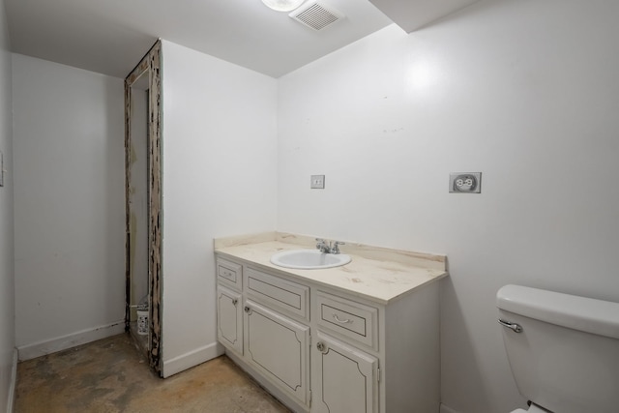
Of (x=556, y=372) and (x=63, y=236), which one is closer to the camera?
(x=556, y=372)

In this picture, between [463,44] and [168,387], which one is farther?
[168,387]

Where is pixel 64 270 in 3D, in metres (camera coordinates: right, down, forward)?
(-1.96, 0.51, 2.26)

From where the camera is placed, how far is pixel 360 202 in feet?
6.12

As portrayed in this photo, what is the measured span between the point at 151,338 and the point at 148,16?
2.02 m

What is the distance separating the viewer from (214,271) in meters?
2.15

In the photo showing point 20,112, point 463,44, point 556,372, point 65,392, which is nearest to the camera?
point 556,372

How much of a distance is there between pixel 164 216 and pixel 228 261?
52 cm

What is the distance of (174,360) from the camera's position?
6.35ft

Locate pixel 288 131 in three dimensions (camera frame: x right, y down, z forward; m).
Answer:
(-0.18, -0.64, 2.39)

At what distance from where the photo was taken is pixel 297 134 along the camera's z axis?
2.31 meters

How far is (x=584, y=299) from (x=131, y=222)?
2.95 meters

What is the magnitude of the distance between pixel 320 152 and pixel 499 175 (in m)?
1.16

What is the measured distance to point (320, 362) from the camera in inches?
53.5

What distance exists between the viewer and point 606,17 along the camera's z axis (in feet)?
3.50

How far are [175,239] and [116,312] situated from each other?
119 cm

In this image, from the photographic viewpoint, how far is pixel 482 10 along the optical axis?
1.36 metres

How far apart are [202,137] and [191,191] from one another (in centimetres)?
40

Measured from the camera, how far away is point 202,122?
2062 millimetres

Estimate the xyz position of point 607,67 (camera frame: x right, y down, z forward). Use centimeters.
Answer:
(112, -52, 107)

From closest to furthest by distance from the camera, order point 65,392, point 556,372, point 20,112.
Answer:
point 556,372
point 65,392
point 20,112

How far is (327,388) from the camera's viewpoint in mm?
1327
